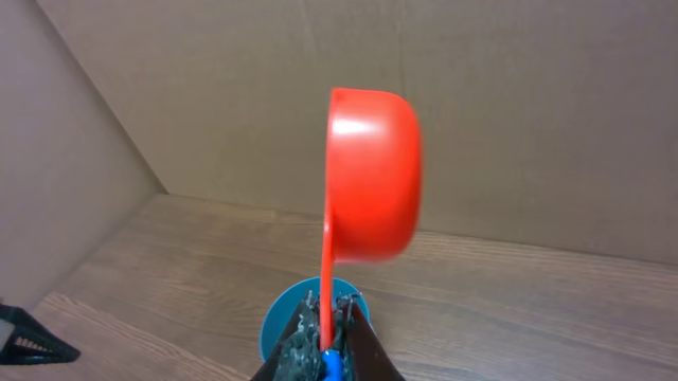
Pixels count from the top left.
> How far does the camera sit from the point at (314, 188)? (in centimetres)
Approximately 77.6 cm.
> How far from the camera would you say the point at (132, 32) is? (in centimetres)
Approximately 68.5 cm.
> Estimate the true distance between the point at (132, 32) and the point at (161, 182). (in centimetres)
Approximately 49.7 cm.
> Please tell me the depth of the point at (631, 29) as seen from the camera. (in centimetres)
Approximately 37.4 cm.
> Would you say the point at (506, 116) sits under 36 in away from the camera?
Yes.
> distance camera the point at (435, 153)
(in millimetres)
Approximately 584 mm.
